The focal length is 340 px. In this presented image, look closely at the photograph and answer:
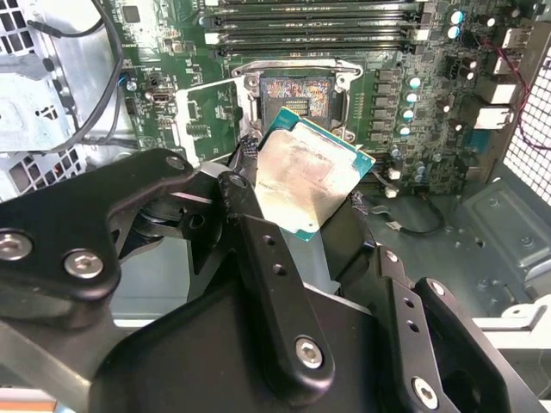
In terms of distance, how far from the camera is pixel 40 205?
0.221 feet

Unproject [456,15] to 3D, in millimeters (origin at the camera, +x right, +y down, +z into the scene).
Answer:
(128, -133, 237)

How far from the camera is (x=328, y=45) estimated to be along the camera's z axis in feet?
0.837

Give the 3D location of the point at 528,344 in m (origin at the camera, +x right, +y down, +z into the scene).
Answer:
(0.166, 0.092, 0.221)

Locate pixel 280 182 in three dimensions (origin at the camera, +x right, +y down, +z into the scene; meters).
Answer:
(0.003, -0.009, 0.143)

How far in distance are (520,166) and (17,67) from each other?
0.343 metres

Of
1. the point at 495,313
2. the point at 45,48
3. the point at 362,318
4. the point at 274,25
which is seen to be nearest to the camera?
the point at 362,318

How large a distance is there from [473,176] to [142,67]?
0.949 feet

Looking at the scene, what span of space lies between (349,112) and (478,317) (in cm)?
17.9

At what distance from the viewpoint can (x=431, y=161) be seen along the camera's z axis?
1.025 ft

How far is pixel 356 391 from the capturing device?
6.7 cm

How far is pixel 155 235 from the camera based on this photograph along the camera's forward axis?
107 millimetres

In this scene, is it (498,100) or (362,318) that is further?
(498,100)

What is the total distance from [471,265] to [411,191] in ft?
0.317

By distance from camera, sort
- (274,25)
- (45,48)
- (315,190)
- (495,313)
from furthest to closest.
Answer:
1. (45,48)
2. (274,25)
3. (495,313)
4. (315,190)

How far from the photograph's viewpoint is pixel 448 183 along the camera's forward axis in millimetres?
325

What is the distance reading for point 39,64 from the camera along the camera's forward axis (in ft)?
0.695

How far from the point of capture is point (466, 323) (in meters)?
0.095

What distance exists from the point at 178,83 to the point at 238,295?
0.794ft

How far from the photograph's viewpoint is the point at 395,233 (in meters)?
0.298

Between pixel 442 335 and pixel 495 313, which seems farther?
pixel 495 313

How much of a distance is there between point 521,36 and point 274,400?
11.41 inches

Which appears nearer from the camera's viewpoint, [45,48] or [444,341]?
[444,341]
